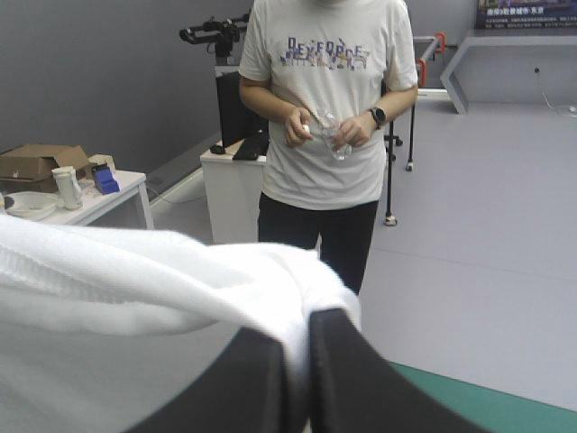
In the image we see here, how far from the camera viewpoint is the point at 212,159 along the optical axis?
7.126 feet

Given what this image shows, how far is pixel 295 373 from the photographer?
0.295 feet

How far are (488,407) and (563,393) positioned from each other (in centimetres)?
98.3

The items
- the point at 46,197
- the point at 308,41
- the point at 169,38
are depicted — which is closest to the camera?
the point at 308,41

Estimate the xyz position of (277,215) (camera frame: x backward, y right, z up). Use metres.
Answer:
(-1.259, -0.029, -0.055)

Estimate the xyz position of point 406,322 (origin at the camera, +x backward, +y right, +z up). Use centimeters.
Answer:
(-183.7, 48.7, -52.1)

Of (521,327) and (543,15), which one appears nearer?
(521,327)

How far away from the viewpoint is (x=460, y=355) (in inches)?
65.71

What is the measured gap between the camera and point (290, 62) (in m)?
1.031

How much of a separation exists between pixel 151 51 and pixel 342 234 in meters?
2.005

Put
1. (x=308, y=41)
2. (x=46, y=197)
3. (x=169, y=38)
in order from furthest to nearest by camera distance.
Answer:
(x=169, y=38) → (x=46, y=197) → (x=308, y=41)

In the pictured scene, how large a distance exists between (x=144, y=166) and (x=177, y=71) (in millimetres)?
668

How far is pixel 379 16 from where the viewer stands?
3.262 ft

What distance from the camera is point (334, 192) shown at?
3.863 feet

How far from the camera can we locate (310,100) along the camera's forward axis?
1.052 metres

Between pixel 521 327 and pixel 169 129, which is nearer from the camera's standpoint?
pixel 521 327

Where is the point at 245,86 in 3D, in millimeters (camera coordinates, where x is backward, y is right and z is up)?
(-1141, -107, 280)

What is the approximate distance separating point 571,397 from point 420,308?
23.49 inches

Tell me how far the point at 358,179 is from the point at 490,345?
1.006m

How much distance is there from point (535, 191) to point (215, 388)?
3.042 m

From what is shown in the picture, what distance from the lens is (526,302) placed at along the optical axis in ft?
6.246

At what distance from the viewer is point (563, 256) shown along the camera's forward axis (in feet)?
7.063

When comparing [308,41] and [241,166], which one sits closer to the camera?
[308,41]
